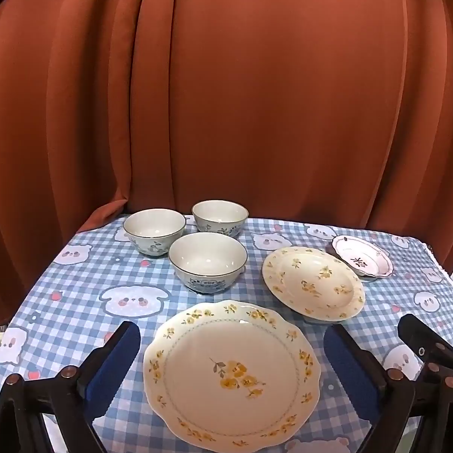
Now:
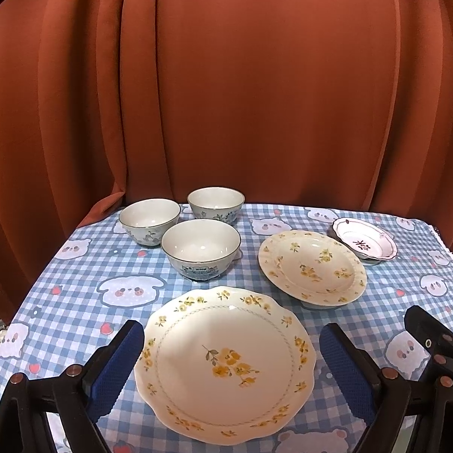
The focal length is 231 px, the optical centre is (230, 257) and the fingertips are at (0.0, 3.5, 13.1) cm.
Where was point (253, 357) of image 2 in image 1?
[260, 369]
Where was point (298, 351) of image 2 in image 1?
[303, 364]
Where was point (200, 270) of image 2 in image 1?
[208, 283]
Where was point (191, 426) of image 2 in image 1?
[203, 437]
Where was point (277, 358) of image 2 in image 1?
[283, 370]
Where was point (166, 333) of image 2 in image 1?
[174, 345]
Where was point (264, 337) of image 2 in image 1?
[270, 351]
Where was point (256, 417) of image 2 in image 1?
[265, 427]
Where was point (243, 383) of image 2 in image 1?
[250, 395]
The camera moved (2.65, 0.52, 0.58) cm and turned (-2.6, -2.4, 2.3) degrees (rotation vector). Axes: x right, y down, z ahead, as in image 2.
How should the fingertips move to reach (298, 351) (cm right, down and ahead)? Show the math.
Same point in image 1: (303, 364)
Lens distortion: too large to triangulate
Depth by eye ≈ 26.2 cm
Right of the camera ≈ 8.4 cm
Down from the camera ≈ 11.6 cm
Offset = (right, down, depth) - fingertips = (8.4, 11.6, 26.2) - (0.0, 3.5, 13.1) = (8.4, 8.1, 13.1) cm
Is that point where the fingertips would close? no
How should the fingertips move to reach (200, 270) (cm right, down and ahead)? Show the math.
Same point in image 1: (208, 283)
Lens distortion: small
Corrected for the turn = (208, 283) rotated by (2.6, 2.4, -2.3) degrees = (219, 273)
Shift in x = 219 - 200 = 19 px
Pixels from centre = 219 - 230 = -11 px
Depth = (focal length × move right - pixels from centre × move ahead) / shift = (231 × 2.65 - (-11) × 0.58) / 19 = (612.15 - (-6.38)) / 19 = 618.53 / 19 = 32.6 cm
Right of the camera = (x - centre x) × depth / focal length = (200 - 230) × 32.6 / 231 = -4.2 cm
Down from the camera = (y - centre y) × depth / focal length = (270 - 257) × 32.6 / 231 = 1.8 cm
Offset = (right, down, depth) - fingertips = (-4.2, 1.8, 32.6) - (0.0, 3.5, 13.1) = (-4.2, -1.7, 19.5) cm
Is that point where the fingertips would close? no
